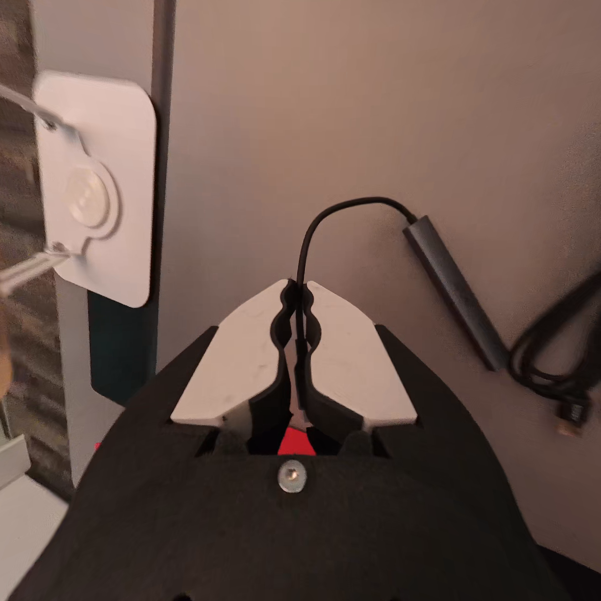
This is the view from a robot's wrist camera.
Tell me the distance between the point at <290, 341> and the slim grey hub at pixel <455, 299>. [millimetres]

144 mm.

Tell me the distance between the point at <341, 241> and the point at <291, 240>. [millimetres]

45 mm.

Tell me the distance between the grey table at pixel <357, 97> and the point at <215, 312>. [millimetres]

225 mm.

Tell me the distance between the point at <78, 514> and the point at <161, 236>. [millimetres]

269 mm.

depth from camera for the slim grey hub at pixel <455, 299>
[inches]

7.2 in.

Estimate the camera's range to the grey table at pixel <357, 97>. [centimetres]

18.3 cm.

